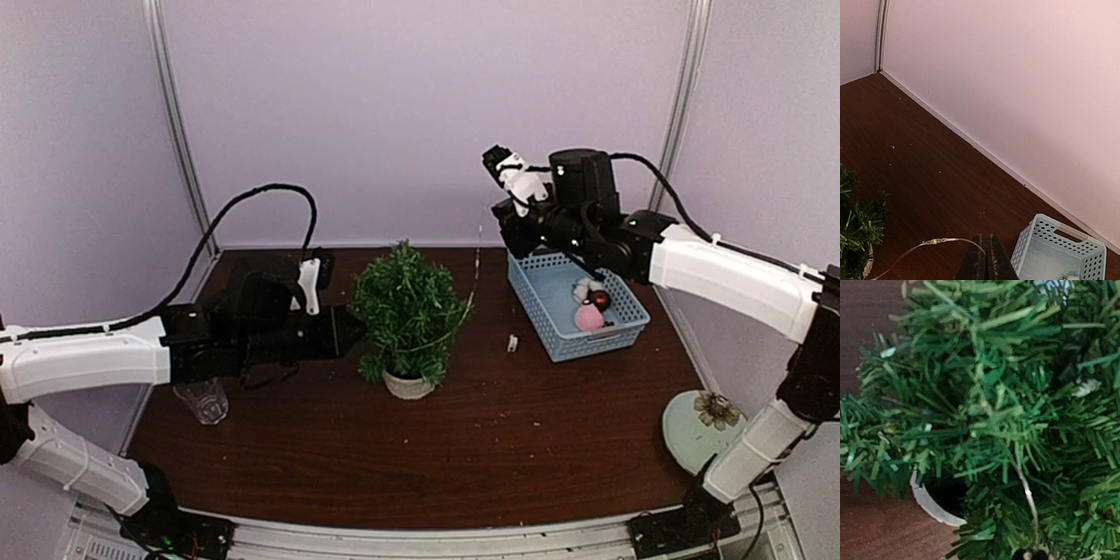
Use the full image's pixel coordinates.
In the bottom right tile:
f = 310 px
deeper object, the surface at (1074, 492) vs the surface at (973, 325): The surface at (1074, 492).
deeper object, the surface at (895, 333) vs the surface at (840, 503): The surface at (895, 333).
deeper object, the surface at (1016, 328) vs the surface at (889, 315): The surface at (889, 315).
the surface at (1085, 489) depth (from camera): 112 mm.
